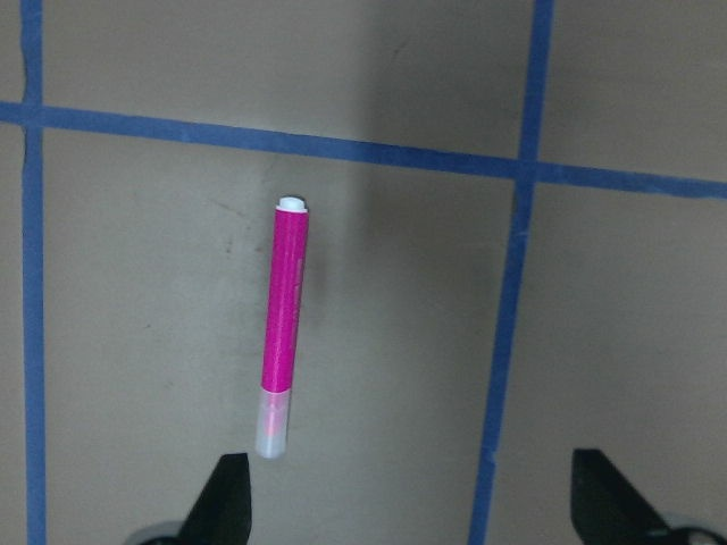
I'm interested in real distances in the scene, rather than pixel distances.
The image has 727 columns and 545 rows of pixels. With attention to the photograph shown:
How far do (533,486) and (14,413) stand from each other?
0.286 m

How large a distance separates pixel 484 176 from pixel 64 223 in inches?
8.29

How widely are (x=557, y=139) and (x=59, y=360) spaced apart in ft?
0.917

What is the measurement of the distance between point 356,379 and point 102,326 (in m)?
0.134

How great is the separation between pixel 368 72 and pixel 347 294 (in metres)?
0.111

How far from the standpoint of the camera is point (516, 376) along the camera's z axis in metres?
0.289

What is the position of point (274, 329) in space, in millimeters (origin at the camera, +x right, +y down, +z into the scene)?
(-47, 28, 270)

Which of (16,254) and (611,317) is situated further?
(611,317)

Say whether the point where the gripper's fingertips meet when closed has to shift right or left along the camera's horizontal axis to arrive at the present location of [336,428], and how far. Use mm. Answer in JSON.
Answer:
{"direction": "left", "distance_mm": 29}

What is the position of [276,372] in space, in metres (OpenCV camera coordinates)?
(-0.047, 0.052, 0.276)

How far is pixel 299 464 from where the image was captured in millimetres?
291

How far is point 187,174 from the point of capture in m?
0.259

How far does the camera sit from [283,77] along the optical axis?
0.253 meters

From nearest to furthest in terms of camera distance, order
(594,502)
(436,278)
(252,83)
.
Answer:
(594,502), (252,83), (436,278)

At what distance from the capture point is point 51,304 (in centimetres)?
26.7

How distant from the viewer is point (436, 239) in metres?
0.272

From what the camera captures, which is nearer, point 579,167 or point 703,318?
point 579,167

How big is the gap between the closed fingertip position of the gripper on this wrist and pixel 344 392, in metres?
0.127

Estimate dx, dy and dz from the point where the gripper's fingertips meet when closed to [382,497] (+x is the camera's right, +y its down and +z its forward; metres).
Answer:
(-0.004, 0.069, 0.137)

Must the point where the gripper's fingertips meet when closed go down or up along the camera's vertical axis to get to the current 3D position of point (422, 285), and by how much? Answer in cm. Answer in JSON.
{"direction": "up", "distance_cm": 5.2}

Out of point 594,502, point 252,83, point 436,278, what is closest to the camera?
point 594,502

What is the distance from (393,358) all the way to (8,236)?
0.666 ft

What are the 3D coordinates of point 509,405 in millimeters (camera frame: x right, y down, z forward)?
(79, 73, 292)

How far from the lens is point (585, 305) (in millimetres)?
284

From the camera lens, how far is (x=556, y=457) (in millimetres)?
299

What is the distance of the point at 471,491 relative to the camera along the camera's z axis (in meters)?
0.300

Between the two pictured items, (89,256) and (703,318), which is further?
(703,318)
